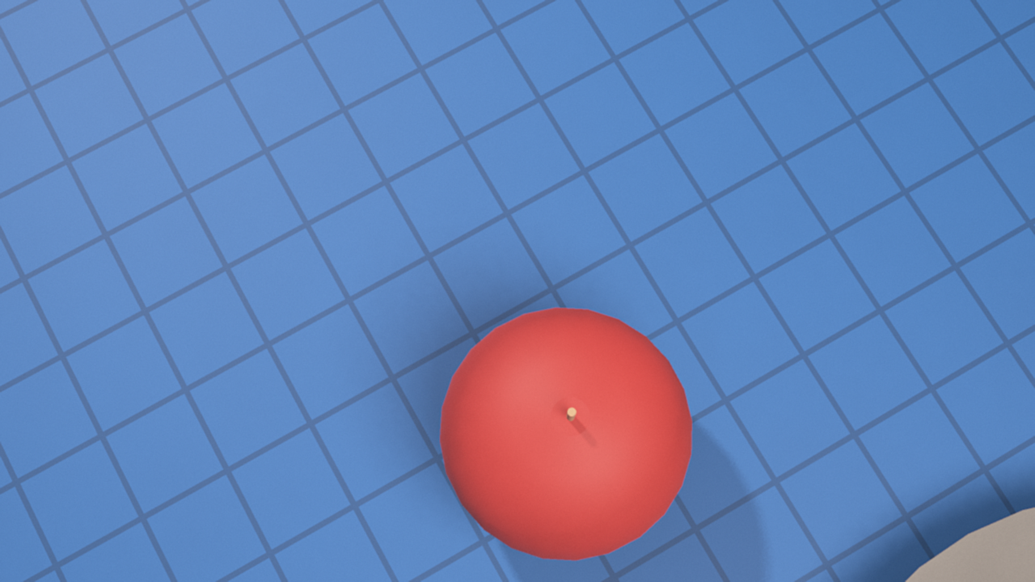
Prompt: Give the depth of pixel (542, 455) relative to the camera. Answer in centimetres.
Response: 37.6cm

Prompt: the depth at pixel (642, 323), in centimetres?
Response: 46.1cm

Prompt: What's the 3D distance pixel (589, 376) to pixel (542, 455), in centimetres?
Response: 2.8cm

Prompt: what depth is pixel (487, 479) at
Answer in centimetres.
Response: 38.3cm

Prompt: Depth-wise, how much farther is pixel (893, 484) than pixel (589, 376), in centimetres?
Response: 6.6cm

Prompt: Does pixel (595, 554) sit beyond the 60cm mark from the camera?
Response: no

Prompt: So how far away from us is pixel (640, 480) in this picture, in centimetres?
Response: 38.1cm

